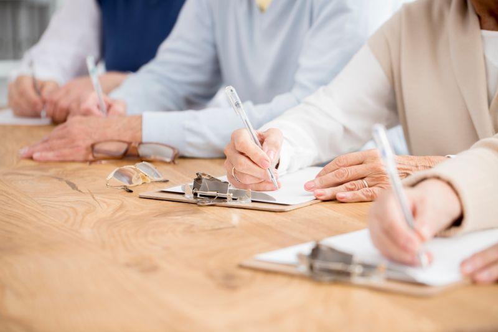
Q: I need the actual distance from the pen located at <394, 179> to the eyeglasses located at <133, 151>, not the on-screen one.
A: 0.71 meters
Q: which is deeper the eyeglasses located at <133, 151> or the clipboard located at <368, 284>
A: the eyeglasses
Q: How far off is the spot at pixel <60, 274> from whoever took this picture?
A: 0.98 meters
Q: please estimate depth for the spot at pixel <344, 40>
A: 1.66 meters
